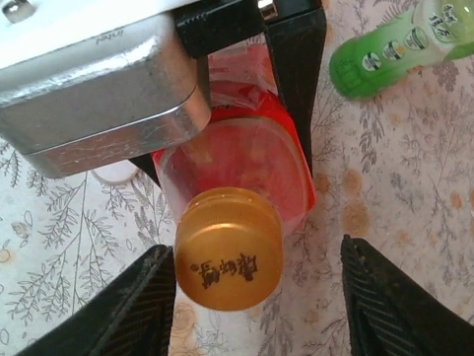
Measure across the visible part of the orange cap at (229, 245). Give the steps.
Actual size ≈ 3.3 cm
Edges: (229, 187), (229, 311)
Size in pixels = 311 - 187 = 124 px
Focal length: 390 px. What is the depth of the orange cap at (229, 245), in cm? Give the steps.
Distance = focal length * actual size / size in pixels = 390 * 3.3 / 124 = 10.4 cm
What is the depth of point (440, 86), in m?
0.51
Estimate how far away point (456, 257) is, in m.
0.46
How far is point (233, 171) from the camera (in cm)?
13.0
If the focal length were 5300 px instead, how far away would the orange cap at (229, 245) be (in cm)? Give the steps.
Distance = focal length * actual size / size in pixels = 5300 * 3.3 / 124 = 141.0 cm
